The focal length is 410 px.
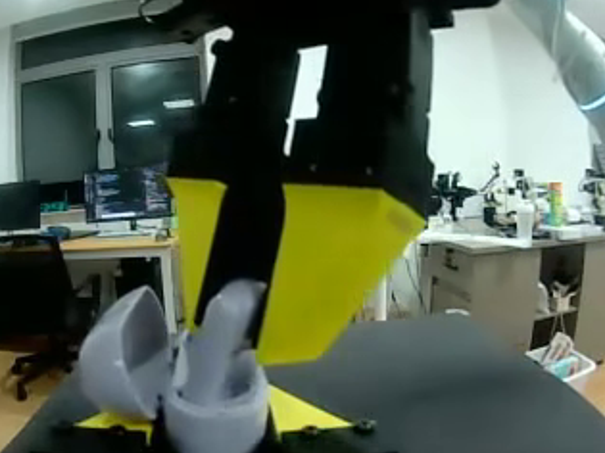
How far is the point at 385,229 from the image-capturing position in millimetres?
69

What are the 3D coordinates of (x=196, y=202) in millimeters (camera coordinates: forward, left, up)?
(89, 24, 5)

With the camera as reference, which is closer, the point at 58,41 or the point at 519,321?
the point at 519,321

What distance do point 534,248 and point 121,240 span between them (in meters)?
2.07

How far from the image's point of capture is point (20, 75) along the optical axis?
2.58 meters

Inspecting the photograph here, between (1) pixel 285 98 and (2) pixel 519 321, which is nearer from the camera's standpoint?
(1) pixel 285 98

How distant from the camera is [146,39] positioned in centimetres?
272.9

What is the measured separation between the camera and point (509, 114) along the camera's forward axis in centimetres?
263.6

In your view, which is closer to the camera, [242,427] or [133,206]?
[242,427]

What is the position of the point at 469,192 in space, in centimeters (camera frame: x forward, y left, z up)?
(187.6, -83.3, 16.5)

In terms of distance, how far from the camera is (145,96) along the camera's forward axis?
9.145 feet

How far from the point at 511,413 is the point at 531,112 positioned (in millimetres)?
2880

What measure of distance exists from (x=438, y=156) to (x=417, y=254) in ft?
2.74

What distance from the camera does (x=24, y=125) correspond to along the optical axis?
8.694 ft

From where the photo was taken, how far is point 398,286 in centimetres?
238.2

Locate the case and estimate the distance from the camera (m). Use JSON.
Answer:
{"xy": [196, 392], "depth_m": 0.076}

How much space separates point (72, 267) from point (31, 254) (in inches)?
24.87

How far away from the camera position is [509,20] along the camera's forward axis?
8.439 ft
